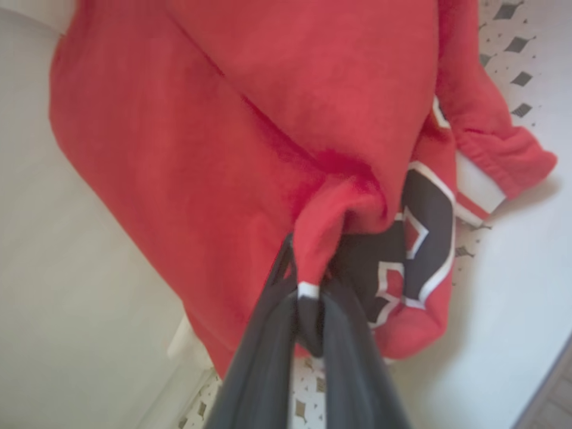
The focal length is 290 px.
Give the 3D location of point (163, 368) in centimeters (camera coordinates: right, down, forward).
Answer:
(-6.4, 8.1, 15.9)

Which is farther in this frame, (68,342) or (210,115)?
(68,342)

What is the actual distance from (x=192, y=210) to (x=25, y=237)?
0.278ft

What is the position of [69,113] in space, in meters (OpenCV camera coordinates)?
(-0.086, -0.040, 0.120)

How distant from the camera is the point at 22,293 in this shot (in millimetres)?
139

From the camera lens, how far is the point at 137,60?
0.109 m

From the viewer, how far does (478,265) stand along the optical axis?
0.101m

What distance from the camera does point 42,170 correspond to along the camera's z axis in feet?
0.447

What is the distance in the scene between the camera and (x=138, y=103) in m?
0.112

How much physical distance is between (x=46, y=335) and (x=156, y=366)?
5.2cm

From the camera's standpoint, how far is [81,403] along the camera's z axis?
0.491ft

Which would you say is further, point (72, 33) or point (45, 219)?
point (45, 219)

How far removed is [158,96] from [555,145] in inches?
5.78

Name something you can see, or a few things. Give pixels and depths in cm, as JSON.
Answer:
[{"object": "red jersey", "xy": [205, 119], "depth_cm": 10.9}]

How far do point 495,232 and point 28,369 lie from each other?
0.695 feet

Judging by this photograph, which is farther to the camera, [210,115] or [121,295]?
[121,295]

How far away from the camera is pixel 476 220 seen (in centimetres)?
10.1

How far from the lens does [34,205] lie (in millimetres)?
137
